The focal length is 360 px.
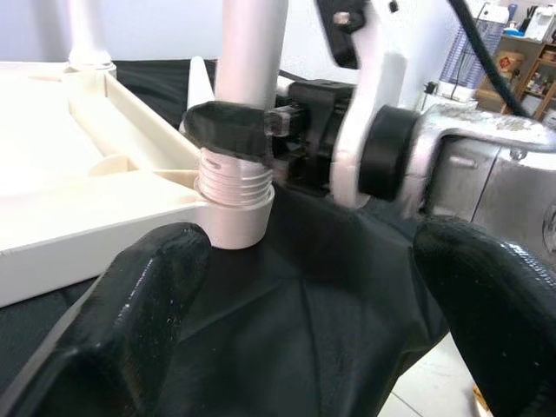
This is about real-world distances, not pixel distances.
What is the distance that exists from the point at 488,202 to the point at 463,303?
76mm

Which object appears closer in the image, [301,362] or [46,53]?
[301,362]

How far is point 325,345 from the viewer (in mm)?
165

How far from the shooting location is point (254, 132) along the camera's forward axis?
0.16 metres

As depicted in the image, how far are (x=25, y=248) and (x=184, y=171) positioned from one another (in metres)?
0.10

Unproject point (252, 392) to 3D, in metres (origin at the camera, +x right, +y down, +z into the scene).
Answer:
(-0.011, 0.073, 0.140)

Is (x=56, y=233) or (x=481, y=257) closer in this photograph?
(x=481, y=257)

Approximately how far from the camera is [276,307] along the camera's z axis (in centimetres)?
17.9

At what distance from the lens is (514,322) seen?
63 mm

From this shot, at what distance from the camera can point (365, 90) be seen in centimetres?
14.3

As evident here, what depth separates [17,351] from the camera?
5.47 inches

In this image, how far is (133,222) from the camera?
181 millimetres

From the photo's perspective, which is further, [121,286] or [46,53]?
[46,53]

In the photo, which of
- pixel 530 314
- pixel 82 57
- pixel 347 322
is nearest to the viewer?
pixel 530 314

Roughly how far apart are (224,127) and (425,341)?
14.9cm

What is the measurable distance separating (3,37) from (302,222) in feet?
1.28

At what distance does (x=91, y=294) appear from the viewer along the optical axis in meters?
0.06

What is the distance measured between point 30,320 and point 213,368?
8.3cm

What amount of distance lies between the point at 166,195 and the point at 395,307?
145 mm

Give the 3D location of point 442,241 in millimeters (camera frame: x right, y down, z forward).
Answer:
(39, 8, 85)

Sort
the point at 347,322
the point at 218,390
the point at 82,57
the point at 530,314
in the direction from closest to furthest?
the point at 530,314 → the point at 218,390 → the point at 347,322 → the point at 82,57

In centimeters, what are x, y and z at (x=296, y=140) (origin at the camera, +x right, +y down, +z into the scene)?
(0.7, -3.2, 16.6)

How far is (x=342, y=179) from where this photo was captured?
0.493 feet
